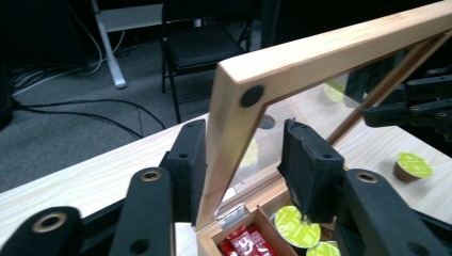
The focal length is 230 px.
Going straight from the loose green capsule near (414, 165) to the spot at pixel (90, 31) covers 2.02m.
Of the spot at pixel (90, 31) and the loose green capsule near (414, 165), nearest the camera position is the loose green capsule near (414, 165).
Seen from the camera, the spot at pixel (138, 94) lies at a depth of 1.58m.
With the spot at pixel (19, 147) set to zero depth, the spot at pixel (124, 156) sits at -0.78m.
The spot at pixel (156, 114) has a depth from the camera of 1.45m.
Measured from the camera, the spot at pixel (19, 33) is 1.43m away.
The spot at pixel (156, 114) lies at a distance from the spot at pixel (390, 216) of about 1.48m.
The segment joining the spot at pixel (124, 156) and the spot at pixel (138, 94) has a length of 1.27m.
